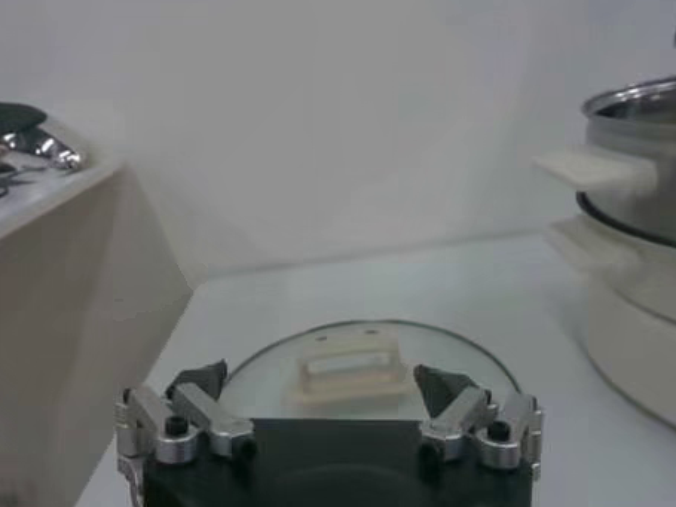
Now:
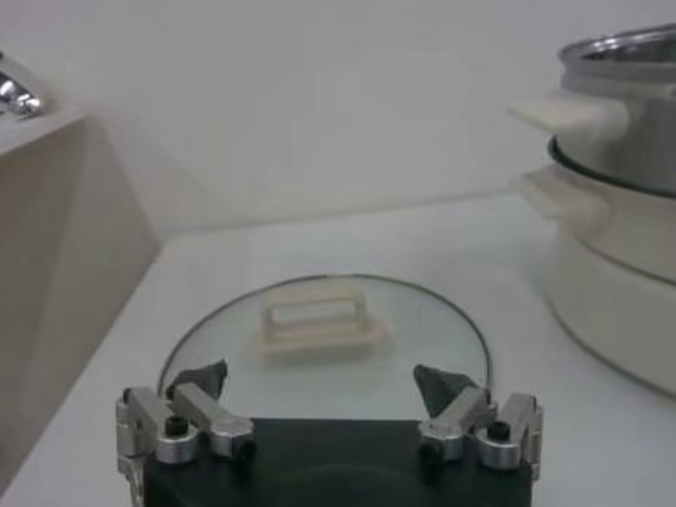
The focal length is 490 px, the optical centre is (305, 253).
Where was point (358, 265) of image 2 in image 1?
[388, 310]
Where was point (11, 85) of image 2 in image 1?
[52, 143]
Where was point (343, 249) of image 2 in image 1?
[373, 293]
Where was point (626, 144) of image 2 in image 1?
[655, 200]
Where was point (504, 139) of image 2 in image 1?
[529, 180]
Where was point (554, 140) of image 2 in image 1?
[583, 192]
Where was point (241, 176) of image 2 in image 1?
[270, 222]
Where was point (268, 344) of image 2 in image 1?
[304, 394]
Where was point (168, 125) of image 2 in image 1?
[200, 175]
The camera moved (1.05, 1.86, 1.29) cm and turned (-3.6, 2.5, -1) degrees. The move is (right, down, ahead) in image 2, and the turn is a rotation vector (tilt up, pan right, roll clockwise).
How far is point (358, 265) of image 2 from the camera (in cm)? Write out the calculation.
Match in image 1: (388, 310)
Lens distortion: small
With the camera's turn undone = (388, 310) rotated by (3.6, -2.5, 1) degrees = (365, 280)
Parallax in y = 280 - 265 = 15 px
Pixels from centre = 280 - 253 = 27 px
Depth = (focal length × move down - pixels from centre × move ahead) / parallax = (490 × 1.86 - 27 × 1.29) / 15 = (911.4 - 34.83) / 15 = 876.57 / 15 = 58.4 cm
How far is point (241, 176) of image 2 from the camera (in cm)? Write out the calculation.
Match in image 1: (270, 222)
Lens distortion: small
With the camera's turn undone = (270, 222) rotated by (3.6, -2.5, 1) degrees = (249, 190)
Parallax in y = 190 - 176 = 14 px
Pixels from centre = 190 - 253 = -63 px
Depth = (focal length × move down - pixels from centre × move ahead) / parallax = (490 × 1.86 - (-63) × 1.29) / 14 = (911.4 - (-81.27)) / 14 = 992.67 / 14 = 70.9 cm
